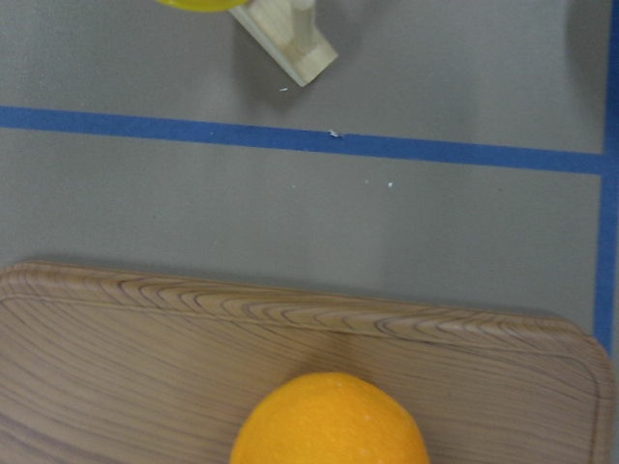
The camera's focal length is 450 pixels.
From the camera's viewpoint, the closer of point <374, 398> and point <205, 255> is point <374, 398>.
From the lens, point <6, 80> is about 21.1 centimeters away.
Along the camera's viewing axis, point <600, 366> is 20.7 centimeters out.
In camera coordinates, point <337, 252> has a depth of 21.6 centimeters.
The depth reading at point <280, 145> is 21.4 centimeters.
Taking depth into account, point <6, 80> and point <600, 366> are 30.8 centimeters apart.
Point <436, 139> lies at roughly 21.7 centimeters from the camera.
